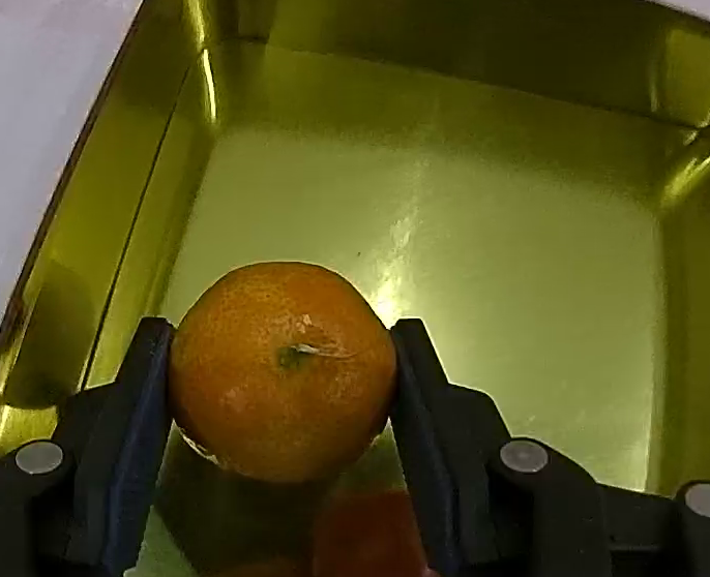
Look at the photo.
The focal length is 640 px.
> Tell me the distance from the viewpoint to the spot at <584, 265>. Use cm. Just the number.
16.6
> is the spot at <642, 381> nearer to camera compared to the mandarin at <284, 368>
No
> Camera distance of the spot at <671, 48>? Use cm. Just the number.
14.8
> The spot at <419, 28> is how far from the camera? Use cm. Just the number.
16.1
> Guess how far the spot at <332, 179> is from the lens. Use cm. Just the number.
16.8
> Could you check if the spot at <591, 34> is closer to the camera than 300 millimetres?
Yes
